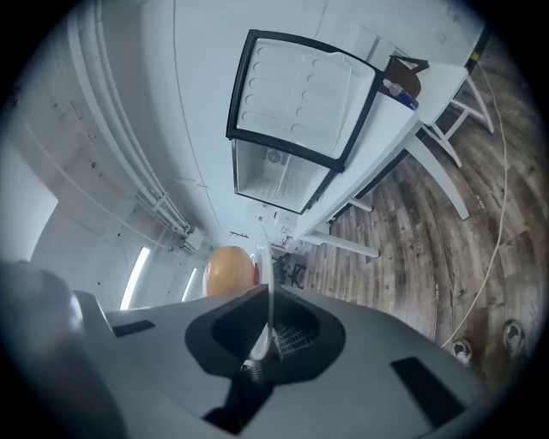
Let me check the distance from the food at <229, 269> to the surface at <239, 111>.
A. 108.2 centimetres B. 50.1 centimetres
B
Relative to the camera, is the surface at <156, 217> farther off than the food at <229, 269>?
A. No B. Yes
B
how much further is the surface at <239, 111> than the surface at <214, 301> from the cam
A. 3.2 centimetres B. 29.1 centimetres C. 6.6 centimetres D. 13.9 centimetres
B
